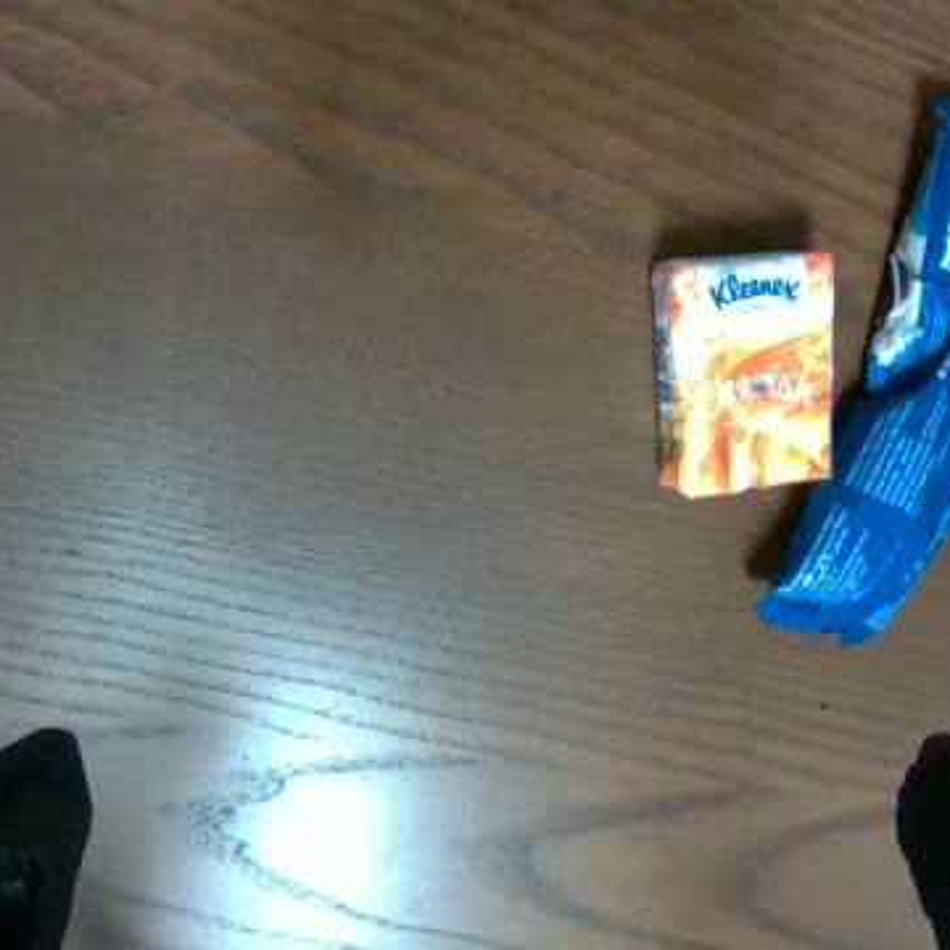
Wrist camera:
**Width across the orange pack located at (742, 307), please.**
Somewhere near 5.5 centimetres.

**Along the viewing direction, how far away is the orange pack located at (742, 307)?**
About 25.9 centimetres from the camera.

